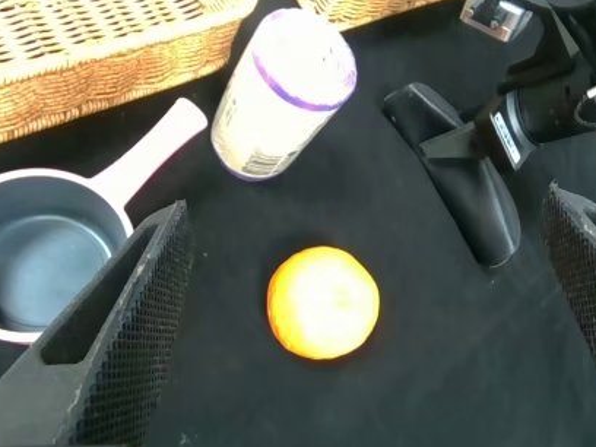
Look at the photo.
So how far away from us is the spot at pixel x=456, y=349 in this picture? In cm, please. 37.1 cm
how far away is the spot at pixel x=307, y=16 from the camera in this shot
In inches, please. 10.7 in
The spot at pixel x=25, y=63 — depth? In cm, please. 25.2 cm
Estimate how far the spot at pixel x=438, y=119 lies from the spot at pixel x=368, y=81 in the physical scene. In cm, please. 7.3 cm
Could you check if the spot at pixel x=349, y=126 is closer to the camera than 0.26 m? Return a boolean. false
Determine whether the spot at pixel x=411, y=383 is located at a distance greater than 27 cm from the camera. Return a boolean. true
